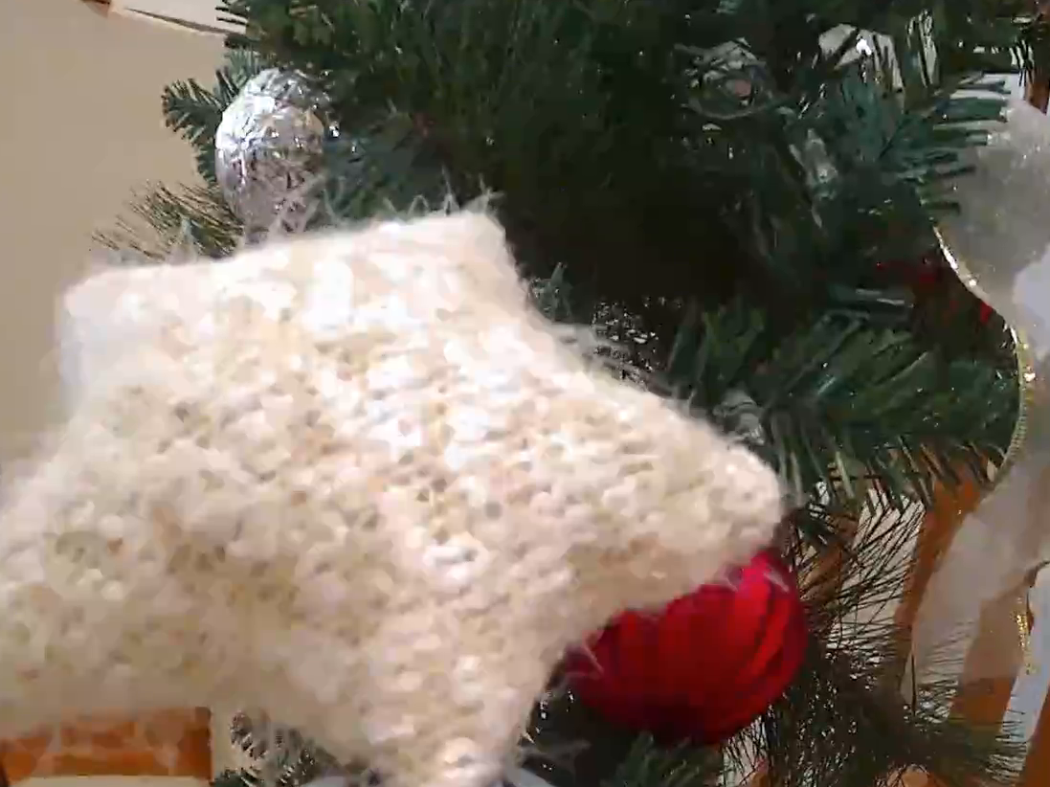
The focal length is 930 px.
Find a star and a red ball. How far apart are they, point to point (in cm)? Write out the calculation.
Star: at (337, 493), depth ~ 11.4 cm
Red ball: at (703, 664), depth ~ 25.6 cm
Offset in the image plane ~ 9.9 cm
Depth offset = 25.6 - 11.4 = 14.2 cm
Distance = sqrt(offset in the image plane**2 + depth offset**2) = sqrt(9.9**2 + 14.2**2) = 17.3 cm
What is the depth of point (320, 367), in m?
0.120
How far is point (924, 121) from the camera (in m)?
0.241
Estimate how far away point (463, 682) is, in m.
0.114
